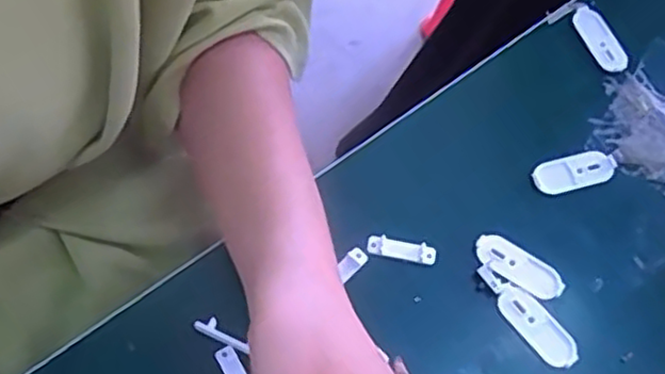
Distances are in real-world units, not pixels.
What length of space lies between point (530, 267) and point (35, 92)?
0.26 meters

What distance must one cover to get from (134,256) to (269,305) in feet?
0.64

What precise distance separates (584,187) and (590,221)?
22mm

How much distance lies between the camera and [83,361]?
0.35 m

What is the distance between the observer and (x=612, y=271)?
1.288ft

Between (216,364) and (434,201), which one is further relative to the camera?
(434,201)

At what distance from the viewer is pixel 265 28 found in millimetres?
396

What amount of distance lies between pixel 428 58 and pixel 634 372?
513 millimetres

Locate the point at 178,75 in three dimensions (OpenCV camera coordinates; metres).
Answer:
(-0.083, -0.060, 0.383)

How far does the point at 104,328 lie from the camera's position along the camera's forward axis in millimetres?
358

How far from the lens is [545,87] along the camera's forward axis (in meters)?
0.44

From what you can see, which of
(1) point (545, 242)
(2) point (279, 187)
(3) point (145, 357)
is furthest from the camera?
(1) point (545, 242)

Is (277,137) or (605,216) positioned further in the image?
(605,216)

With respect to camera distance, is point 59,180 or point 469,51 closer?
point 59,180

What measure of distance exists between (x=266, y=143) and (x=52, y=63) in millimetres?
100

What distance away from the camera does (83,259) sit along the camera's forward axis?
1.390ft

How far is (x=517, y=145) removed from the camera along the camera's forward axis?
0.42 metres

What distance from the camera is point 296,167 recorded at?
1.098 ft

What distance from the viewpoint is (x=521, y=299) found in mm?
377

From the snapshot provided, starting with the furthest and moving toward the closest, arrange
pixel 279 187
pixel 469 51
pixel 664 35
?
1. pixel 469 51
2. pixel 664 35
3. pixel 279 187

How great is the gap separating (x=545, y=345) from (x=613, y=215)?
0.09 meters

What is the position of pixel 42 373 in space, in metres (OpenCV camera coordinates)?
(-0.145, 0.093, 0.349)

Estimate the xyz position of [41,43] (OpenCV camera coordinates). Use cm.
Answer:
(-11.6, -5.7, 28.2)
